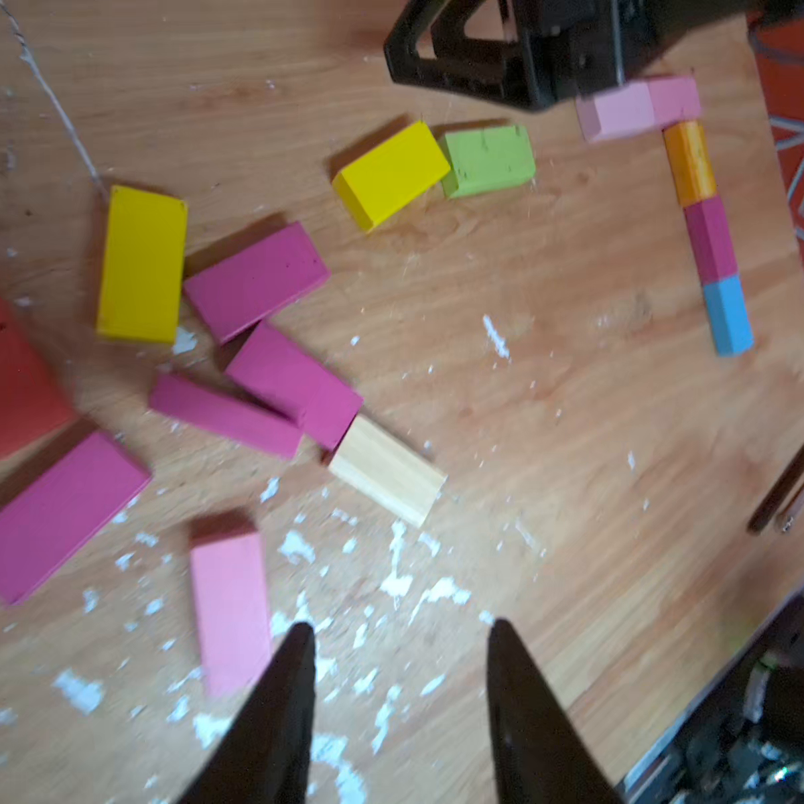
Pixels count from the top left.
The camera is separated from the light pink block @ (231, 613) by 19.2 centimetres.
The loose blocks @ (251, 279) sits 20.1 centimetres from the camera.
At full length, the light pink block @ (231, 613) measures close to 6.1 centimetres.
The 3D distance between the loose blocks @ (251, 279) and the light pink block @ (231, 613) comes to 13.6 centimetres.
